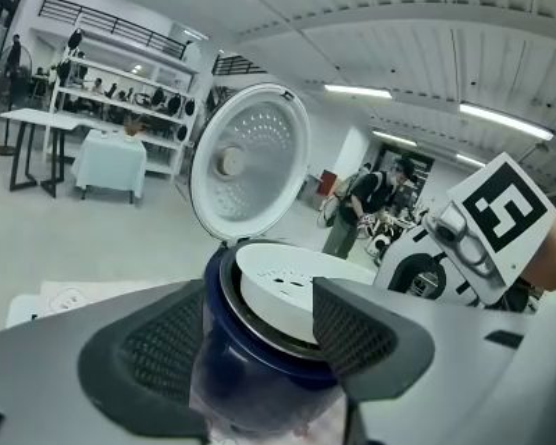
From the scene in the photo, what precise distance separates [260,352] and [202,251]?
6.341ft

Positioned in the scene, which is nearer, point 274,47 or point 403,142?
point 274,47

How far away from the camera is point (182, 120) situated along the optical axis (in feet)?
8.975

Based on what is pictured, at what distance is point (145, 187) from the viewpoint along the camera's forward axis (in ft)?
8.292

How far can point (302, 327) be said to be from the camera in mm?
213

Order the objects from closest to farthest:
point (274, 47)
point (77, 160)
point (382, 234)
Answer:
point (77, 160) < point (274, 47) < point (382, 234)

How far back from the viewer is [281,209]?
0.444m

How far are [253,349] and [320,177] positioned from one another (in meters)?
4.910

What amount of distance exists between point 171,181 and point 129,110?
1.300 metres

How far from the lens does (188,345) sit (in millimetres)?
82

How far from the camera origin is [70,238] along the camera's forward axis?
1.218 meters

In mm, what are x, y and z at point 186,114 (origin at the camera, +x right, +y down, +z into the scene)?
(-1378, -1604, 2717)

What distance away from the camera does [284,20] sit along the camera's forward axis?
1.864 metres

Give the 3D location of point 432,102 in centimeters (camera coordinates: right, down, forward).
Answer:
(258.9, -180.6, 268.6)

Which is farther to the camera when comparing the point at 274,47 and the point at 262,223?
the point at 274,47

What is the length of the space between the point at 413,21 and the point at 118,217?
3.359 m

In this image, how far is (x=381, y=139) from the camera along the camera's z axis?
467.9 centimetres

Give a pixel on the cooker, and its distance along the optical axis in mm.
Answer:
[257, 367], 202 mm
